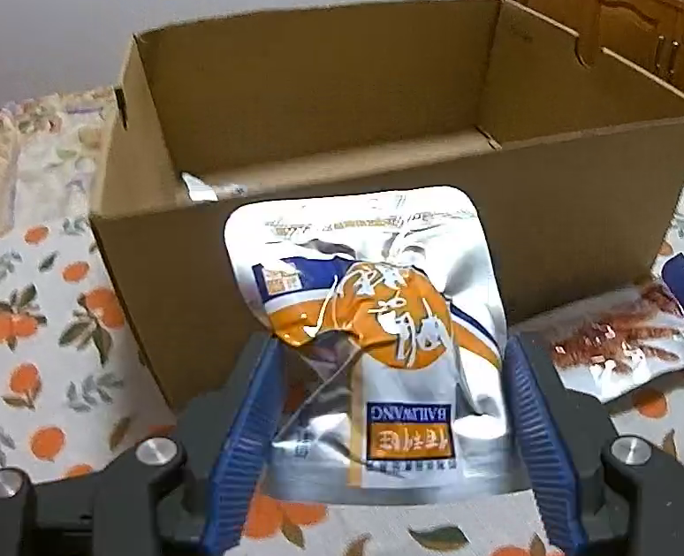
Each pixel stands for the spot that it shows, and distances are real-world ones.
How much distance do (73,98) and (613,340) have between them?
133.9 cm

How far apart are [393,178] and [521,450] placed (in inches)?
4.83

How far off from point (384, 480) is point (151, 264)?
130 mm

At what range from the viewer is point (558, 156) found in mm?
218

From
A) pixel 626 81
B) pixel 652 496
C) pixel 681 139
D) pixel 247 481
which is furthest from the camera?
pixel 626 81

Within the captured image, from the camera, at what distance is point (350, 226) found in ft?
0.454

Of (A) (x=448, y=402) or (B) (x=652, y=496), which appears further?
(A) (x=448, y=402)

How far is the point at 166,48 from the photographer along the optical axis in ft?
1.170

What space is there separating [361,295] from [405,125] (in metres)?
0.360

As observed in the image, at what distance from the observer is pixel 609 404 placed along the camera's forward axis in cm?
25.4

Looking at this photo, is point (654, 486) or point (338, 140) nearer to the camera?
point (654, 486)

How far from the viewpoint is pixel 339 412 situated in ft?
0.358

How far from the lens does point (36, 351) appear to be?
0.291 m

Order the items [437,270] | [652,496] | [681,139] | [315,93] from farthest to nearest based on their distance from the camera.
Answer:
1. [315,93]
2. [681,139]
3. [437,270]
4. [652,496]

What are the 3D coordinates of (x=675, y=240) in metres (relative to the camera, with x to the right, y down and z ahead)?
(0.245, -0.021, 0.347)

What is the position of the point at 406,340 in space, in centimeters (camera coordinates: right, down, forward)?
(1.4, 1.3, 11.4)

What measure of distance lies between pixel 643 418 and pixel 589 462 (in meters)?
0.210

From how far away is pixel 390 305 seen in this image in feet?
0.396

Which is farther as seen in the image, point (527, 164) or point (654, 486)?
point (527, 164)

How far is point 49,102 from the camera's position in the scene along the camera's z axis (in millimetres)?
1161

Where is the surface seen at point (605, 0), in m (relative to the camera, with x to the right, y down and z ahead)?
(0.835, -0.873, 1.420)

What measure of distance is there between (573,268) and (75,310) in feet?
0.984

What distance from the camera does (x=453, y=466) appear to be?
10.7 centimetres
